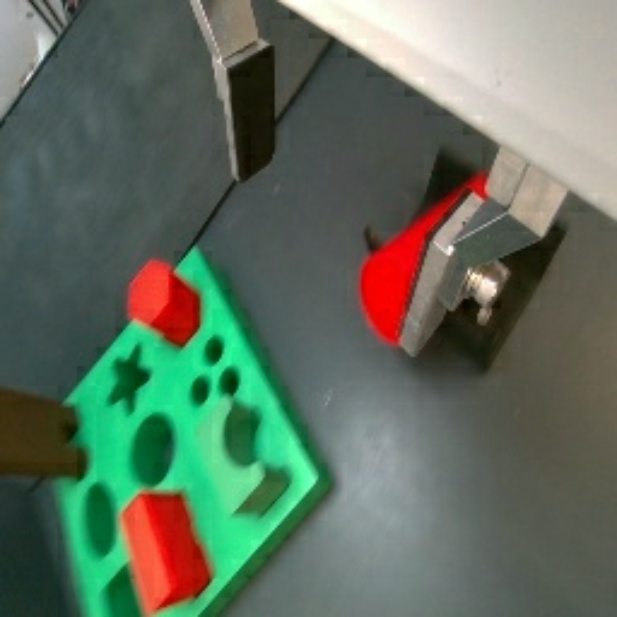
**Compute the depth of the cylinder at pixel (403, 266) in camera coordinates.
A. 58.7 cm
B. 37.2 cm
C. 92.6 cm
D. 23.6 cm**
D. 23.6 cm

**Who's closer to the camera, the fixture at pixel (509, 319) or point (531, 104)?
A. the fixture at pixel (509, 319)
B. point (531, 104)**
B. point (531, 104)

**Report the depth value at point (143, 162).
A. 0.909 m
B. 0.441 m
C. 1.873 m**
B. 0.441 m

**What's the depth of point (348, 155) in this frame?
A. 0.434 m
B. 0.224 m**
A. 0.434 m

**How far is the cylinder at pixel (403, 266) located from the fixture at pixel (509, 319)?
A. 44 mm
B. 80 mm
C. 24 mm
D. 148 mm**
D. 148 mm

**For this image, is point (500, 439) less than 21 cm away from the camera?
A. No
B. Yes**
A. No

